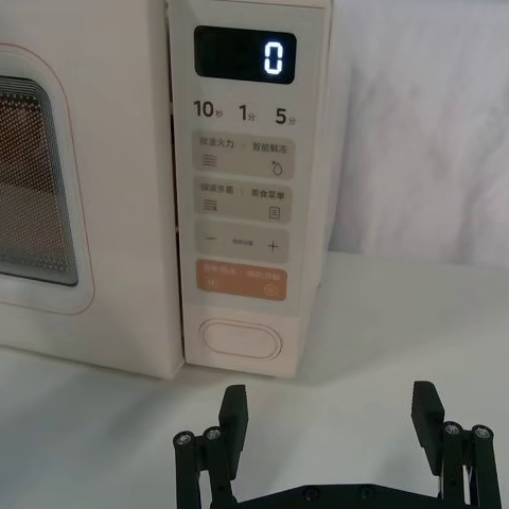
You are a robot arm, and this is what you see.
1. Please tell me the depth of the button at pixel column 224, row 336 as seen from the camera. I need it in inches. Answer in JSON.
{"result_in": 11.1}
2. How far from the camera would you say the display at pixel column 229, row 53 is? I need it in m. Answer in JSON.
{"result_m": 0.208}
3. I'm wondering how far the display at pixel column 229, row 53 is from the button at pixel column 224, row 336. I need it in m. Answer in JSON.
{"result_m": 0.174}
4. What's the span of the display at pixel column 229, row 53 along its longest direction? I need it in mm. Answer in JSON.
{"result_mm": 51}
